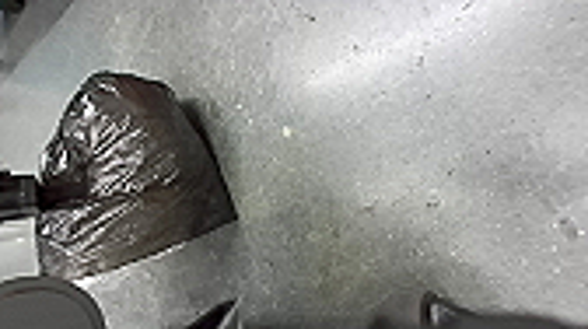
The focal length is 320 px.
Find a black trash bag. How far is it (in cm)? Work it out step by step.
Pixel: (131, 176)
Edge pixels: (81, 86), (145, 256)
Size in the image = sqrt((145 - 81)**2 + (256 - 86)**2) = 182 px
Real size ~ 26.8 cm
Depth = focal length * real size / size in the image = 320 * 26.8 / 182 = 47.1 cm
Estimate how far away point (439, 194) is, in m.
0.387
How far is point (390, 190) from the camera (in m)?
0.420
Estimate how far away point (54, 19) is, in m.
0.968
